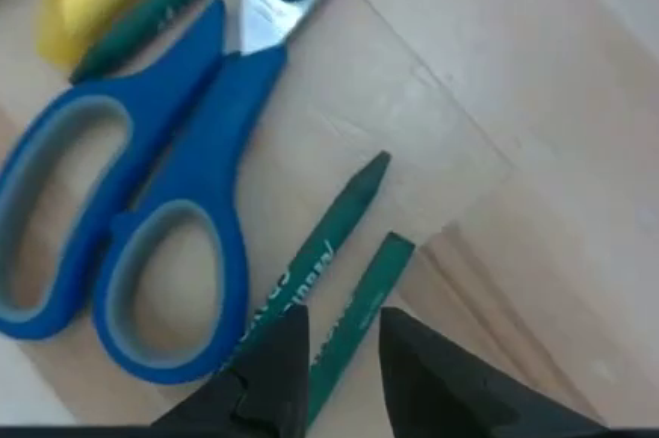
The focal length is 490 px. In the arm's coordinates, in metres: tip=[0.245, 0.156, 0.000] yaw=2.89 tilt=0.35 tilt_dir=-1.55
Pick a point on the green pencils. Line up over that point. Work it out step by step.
Green pencils: at (363, 302)
Spot straight below the gripper: (346, 315)
Gap right in the image ≈ 0.004 m
Gap up in the image ≈ 0.003 m
Image right, in the arm's axes = (cos(yaw), sin(yaw)) = (cos(2.89), sin(2.89)) = (-0.969, 0.249)
Image up, in the arm's axes = (-sin(yaw), cos(yaw)) = (-0.249, -0.969)
Move = gap right · image right + gap up · image up = 0.004 · (-0.969, 0.249) + 0.003 · (-0.249, -0.969) = (-0.005, -0.002) m
Target = tip + move = (0.245, 0.156) + (-0.005, -0.002) = (0.240, 0.154) m
Distance to move = √((-0.005)² + (-0.002)²) = 0.005 m
Lined up before the move (within 0.02 m)? 0.005 < 0.02, so yes
